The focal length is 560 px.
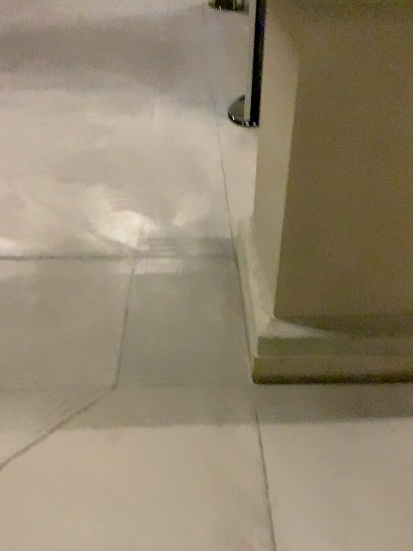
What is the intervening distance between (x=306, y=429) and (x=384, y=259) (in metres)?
0.60

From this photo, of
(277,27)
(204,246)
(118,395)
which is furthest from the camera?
(204,246)

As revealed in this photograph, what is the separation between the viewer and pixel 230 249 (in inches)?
107

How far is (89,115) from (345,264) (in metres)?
3.16

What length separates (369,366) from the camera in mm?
1905

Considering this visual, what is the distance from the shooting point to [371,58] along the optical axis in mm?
1401

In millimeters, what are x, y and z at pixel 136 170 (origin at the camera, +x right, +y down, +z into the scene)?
(-434, -648, 3472)

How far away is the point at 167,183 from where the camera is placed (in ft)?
10.9

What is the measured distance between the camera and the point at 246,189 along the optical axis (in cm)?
332

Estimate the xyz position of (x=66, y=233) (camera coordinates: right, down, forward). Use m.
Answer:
(-0.71, -0.21, 2.82)

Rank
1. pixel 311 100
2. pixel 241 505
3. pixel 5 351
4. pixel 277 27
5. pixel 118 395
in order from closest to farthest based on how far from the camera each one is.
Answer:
pixel 311 100, pixel 241 505, pixel 277 27, pixel 118 395, pixel 5 351

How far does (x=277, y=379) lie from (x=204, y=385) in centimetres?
26

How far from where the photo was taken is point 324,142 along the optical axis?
1.52 metres

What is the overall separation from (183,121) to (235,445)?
9.84 ft

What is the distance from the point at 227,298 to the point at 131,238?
0.68 meters

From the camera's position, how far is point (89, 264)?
2576mm

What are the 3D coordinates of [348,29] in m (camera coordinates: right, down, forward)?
(0.35, -0.60, 1.37)

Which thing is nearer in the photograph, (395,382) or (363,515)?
(363,515)

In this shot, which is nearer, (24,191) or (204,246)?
(204,246)

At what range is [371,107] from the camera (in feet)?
4.82

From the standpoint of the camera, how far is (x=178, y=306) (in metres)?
2.31

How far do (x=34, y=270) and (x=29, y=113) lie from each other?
2.36 meters

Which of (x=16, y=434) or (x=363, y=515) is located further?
(x=16, y=434)
